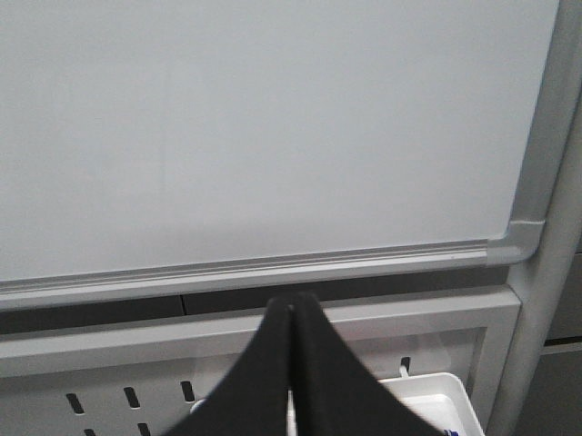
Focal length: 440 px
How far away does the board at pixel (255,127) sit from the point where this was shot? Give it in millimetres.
Roughly 221 millimetres.
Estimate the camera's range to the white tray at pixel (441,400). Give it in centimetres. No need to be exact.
Depth: 33 centimetres.
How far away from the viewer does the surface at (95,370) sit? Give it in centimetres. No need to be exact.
Its depth is about 30 centimetres.
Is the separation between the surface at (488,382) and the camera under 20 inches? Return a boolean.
True
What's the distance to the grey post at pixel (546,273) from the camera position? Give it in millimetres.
I'd estimate 275 millimetres.
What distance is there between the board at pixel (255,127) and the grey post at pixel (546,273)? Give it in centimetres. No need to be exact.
roughly 20 centimetres
